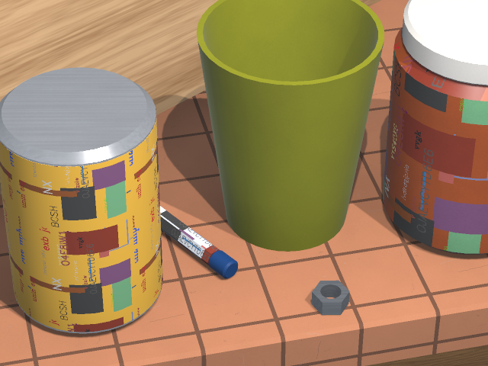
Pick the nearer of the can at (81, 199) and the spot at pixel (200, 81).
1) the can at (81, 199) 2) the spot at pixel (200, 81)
1
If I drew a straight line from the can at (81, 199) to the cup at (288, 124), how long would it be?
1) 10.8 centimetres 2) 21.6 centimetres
1
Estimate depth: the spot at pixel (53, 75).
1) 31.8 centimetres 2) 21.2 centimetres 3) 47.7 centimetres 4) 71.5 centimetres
4
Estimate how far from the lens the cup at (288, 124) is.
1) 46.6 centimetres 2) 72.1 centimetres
2
